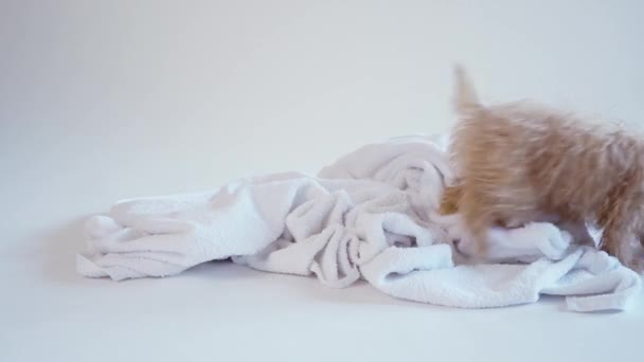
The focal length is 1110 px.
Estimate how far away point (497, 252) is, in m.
1.56
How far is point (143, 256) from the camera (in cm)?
161.0
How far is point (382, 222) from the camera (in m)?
1.57
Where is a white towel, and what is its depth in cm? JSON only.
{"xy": [356, 234], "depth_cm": 160.4}
